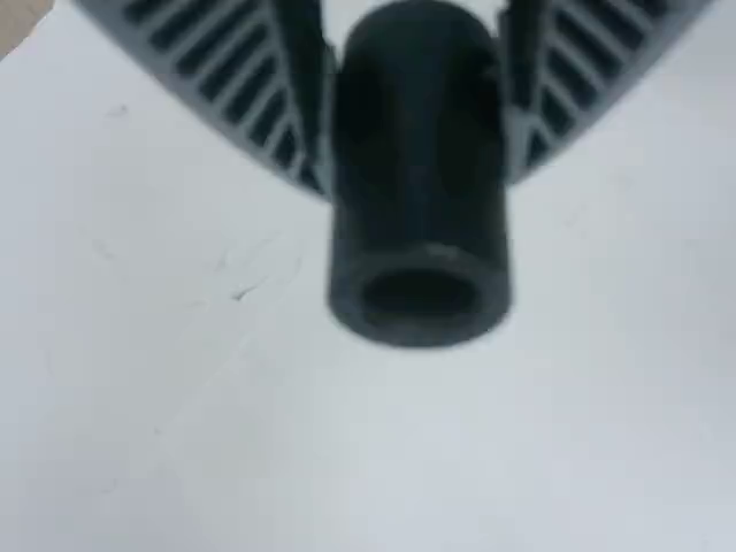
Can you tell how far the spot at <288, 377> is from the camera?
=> 241 millimetres.
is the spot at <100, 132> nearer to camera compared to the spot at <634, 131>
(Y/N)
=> Y.
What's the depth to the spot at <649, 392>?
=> 293 millimetres.
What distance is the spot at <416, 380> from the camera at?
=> 257 millimetres.
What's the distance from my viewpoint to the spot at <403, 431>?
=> 257 millimetres.
